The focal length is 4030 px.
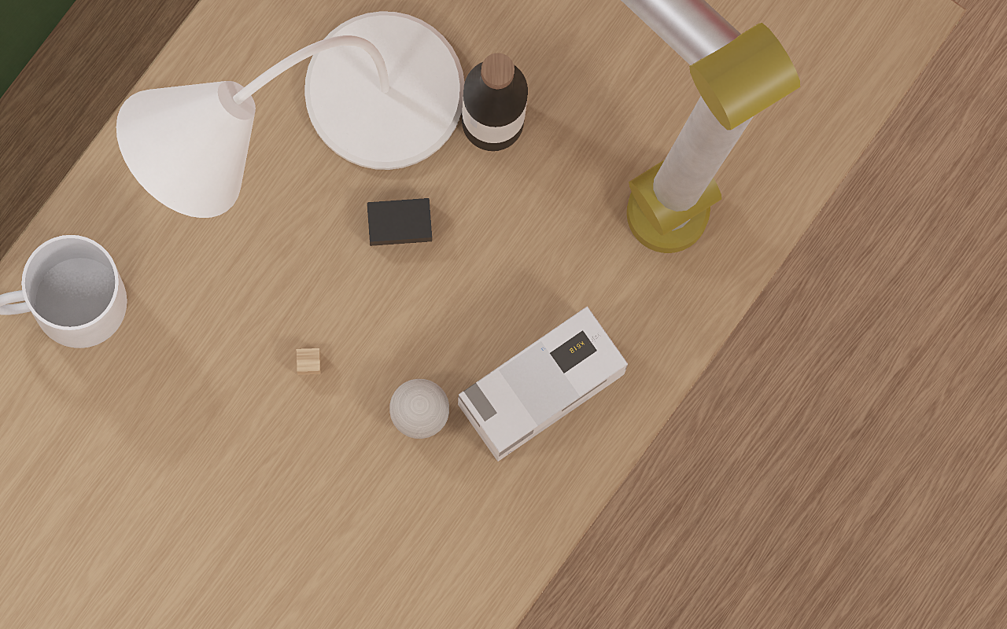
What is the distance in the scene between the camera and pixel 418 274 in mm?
3853

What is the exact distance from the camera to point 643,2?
3190 millimetres

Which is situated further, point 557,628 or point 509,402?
point 557,628

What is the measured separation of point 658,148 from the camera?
152.65 inches

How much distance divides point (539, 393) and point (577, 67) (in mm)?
339

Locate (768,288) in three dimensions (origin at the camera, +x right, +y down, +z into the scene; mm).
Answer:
(310, -30, 4709)

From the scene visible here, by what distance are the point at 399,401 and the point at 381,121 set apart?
0.909 feet

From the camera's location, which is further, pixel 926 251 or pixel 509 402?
pixel 926 251

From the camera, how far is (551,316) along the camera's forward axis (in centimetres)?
385.0

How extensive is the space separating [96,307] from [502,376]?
39.9 centimetres

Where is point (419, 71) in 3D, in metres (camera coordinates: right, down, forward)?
(-0.080, -0.234, 3.866)

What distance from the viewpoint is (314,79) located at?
3862 millimetres

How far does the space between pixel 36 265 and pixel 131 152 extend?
0.943 feet

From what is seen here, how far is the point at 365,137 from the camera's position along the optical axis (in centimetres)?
385.4

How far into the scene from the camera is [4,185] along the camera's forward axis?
470.8 cm

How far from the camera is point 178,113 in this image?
351.6 centimetres
